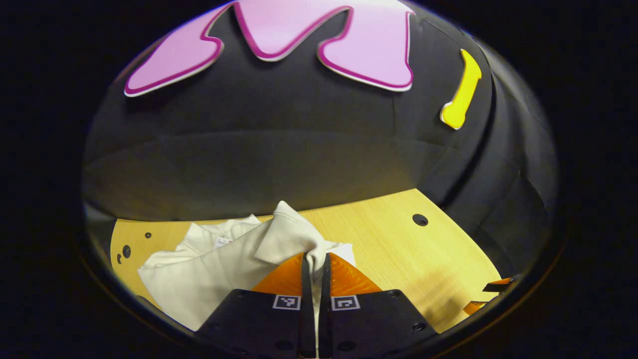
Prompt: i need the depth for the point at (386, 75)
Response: Approx. 0.140 m

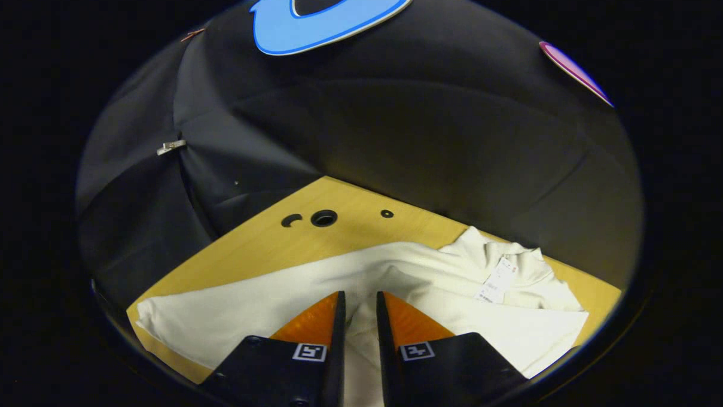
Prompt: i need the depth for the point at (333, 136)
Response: Approx. 0.336 m

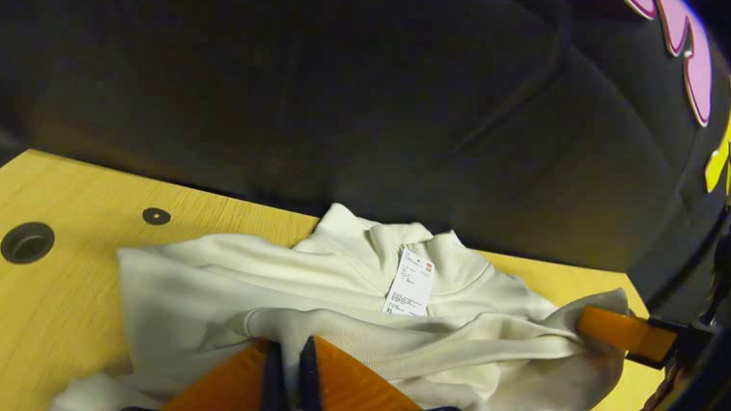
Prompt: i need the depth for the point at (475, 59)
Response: Approx. 0.165 m

